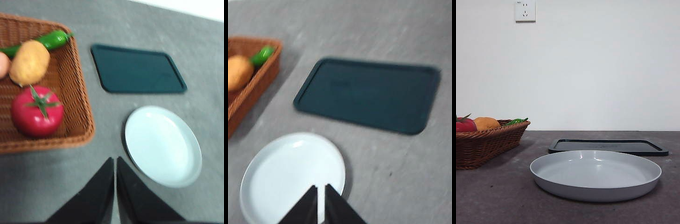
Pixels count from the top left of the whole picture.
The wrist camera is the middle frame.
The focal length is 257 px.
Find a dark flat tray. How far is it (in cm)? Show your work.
Location: (370, 95)
Endpoints: (307, 77), (432, 103)
Apparent size = √((432 - 307)² + (103 - 77)²) = 128 px
Real size ≈ 26.9 cm
Depth = focal length × real size / apparent size = 257 × 26.9 / 128 = 54.0 cm
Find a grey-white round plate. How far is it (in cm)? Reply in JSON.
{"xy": [293, 177], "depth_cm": 44.9}
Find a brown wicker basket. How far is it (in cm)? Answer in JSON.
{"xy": [242, 104], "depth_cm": 54.3}
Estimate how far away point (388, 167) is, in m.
0.417
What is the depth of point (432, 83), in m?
0.478
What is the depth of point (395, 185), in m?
0.397
